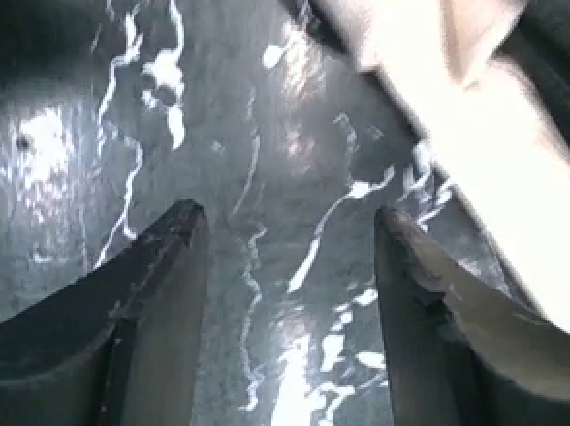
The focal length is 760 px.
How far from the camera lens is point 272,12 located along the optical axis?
0.655ft

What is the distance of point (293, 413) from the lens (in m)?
0.272

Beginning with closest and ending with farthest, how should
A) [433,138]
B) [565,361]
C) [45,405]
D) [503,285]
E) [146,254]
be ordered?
[45,405], [565,361], [146,254], [433,138], [503,285]

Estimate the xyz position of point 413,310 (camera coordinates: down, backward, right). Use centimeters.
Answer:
(1.3, -10.2, 1.7)

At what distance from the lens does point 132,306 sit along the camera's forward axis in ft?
0.304

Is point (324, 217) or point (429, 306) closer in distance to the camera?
point (429, 306)

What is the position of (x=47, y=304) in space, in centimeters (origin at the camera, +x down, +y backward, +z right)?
(1.1, -9.4, -2.9)

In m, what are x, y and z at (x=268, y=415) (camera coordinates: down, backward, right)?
(0.068, -0.266, -0.005)

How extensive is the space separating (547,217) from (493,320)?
0.648 ft

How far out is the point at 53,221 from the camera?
0.643ft

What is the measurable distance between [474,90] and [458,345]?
0.159 meters

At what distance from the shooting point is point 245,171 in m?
0.218

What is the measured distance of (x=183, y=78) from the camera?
19.6 centimetres

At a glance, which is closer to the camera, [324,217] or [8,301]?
[8,301]

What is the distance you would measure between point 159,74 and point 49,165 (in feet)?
0.117

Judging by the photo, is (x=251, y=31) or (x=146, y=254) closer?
(x=146, y=254)

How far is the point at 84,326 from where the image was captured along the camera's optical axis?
8.6 centimetres

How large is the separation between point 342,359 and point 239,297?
5.5cm

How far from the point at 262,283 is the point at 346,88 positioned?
6.6 cm

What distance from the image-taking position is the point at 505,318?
0.091 meters

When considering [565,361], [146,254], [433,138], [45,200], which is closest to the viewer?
[565,361]

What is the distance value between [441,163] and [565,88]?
0.169 feet

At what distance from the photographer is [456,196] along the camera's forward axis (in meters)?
0.266
